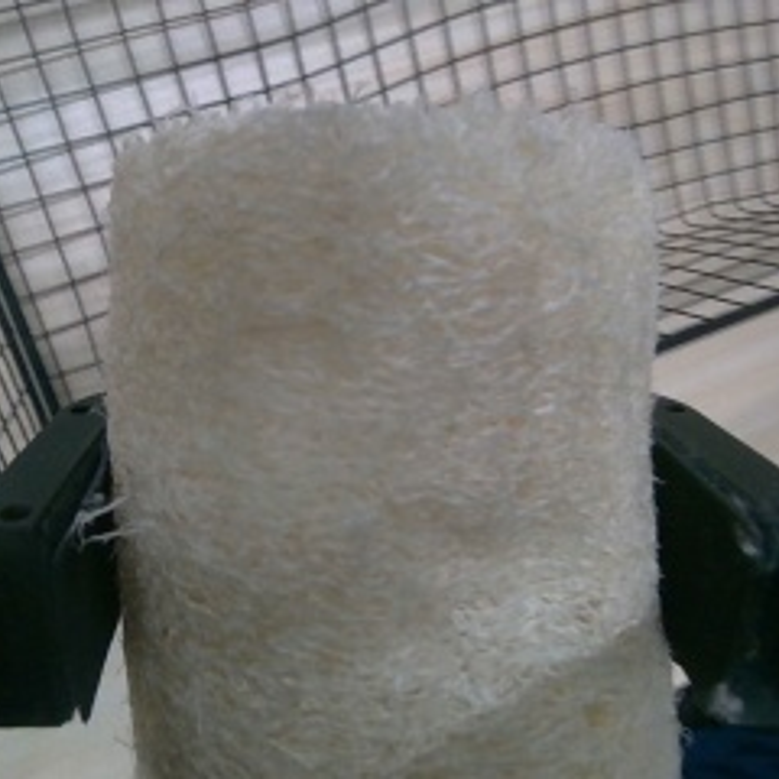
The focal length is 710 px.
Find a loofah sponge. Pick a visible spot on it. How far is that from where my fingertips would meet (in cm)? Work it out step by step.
Where the fingertips would meet: pixel (362, 436), depth ≈ 11.4 cm
Loofah sponge: pixel (384, 261), depth ≈ 6.1 cm
Forward = object depth − fingertip depth = 6.1 − 11.4 = -5.3 cm
Right of the fingertips ≈ -0.2 cm
Down from the fingertips ≈ -1.9 cm
Total distance = √(forward² + right² + down²) = √((-5.3)² + (-0.2)² + (-1.9)²) = 5.6 cm
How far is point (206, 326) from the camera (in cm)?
6.6
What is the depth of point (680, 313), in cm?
28.5
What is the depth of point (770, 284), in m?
0.293
